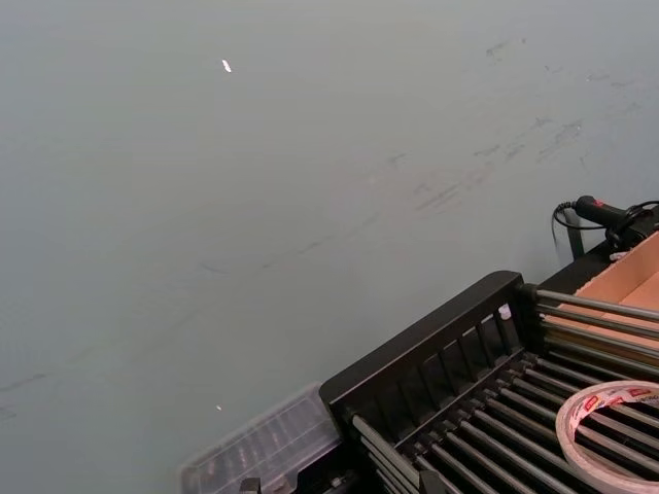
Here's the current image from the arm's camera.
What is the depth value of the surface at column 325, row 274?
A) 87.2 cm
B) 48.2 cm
B
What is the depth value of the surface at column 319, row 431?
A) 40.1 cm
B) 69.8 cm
A
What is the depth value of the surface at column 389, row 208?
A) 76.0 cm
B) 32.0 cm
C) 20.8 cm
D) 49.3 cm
D
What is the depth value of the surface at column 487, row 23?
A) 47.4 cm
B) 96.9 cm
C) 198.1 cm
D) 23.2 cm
A
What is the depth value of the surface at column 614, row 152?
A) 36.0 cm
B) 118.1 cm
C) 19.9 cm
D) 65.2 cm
D
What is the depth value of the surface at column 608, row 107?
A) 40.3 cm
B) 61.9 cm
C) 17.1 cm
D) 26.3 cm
B
